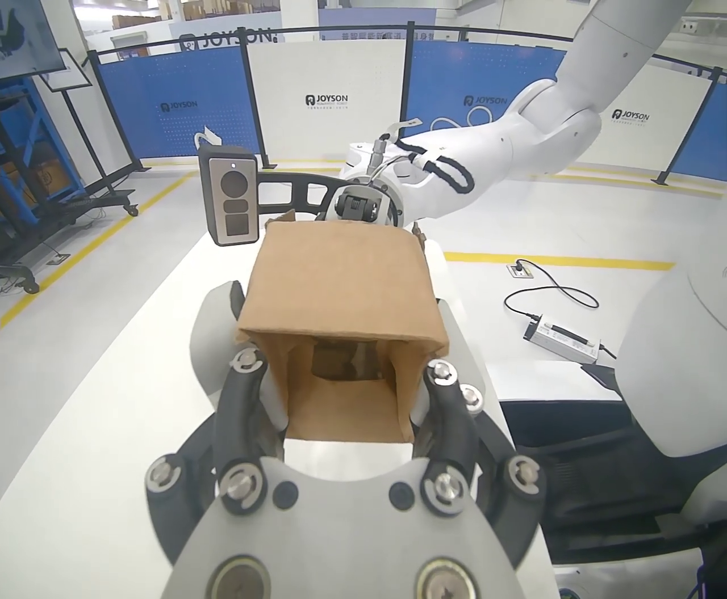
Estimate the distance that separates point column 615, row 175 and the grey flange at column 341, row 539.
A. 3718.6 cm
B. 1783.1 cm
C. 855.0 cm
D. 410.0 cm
D. 410.0 cm
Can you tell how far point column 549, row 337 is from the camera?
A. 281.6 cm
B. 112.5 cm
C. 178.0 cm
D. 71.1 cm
B. 112.5 cm
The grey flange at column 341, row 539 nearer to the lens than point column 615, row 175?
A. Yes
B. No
A. Yes
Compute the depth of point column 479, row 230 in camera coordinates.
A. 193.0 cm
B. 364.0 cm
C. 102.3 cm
A. 193.0 cm
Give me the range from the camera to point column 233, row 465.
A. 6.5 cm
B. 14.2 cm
A. 6.5 cm
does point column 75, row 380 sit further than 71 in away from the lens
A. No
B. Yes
A. No
